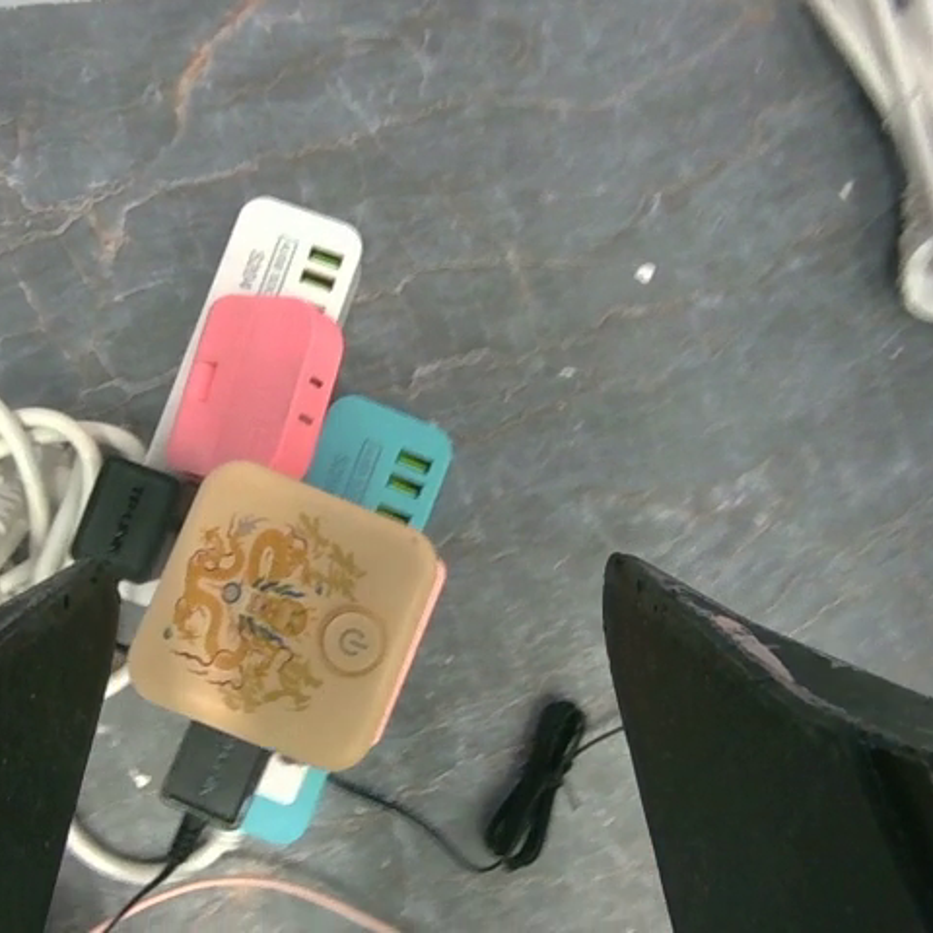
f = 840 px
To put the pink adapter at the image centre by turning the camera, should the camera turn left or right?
Left.
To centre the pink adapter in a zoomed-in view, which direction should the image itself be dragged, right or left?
Right.
